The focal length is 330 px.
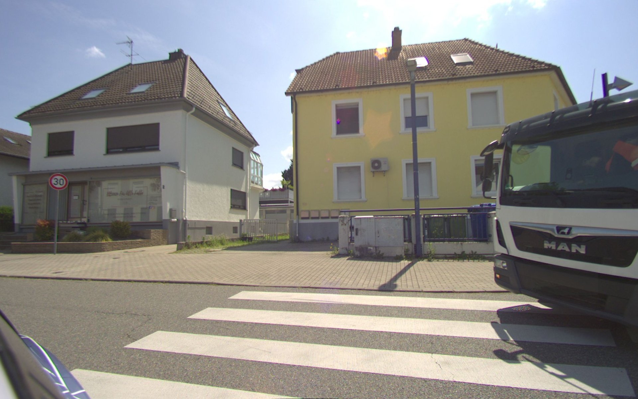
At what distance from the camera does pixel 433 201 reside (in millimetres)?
14911

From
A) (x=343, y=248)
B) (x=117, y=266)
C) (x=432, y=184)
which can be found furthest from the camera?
(x=432, y=184)

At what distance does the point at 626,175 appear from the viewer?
440 cm

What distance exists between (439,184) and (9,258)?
56.0 ft

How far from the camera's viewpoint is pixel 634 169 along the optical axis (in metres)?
4.34

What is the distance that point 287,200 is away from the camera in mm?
40195

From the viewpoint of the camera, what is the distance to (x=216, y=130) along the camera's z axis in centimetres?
2116

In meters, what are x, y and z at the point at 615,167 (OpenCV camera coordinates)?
(4.16, -0.41, 4.57)

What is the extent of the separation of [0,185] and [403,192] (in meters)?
28.2

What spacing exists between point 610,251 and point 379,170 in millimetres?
11609

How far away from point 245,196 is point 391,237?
17961 millimetres

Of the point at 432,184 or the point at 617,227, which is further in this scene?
the point at 432,184

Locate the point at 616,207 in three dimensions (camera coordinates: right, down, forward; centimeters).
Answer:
(313, 9, 342)

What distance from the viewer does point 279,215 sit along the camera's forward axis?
132 ft

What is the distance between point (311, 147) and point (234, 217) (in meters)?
9.83

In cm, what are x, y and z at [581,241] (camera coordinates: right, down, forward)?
(300, 47, 371)

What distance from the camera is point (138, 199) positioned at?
1721 cm

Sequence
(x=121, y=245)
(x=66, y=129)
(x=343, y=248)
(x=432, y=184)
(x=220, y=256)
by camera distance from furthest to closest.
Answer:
(x=66, y=129) > (x=432, y=184) > (x=121, y=245) > (x=343, y=248) > (x=220, y=256)

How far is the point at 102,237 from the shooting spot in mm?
13283

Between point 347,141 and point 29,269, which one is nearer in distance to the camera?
point 29,269

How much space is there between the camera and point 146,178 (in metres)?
17.1

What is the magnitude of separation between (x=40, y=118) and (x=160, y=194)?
9.57 m
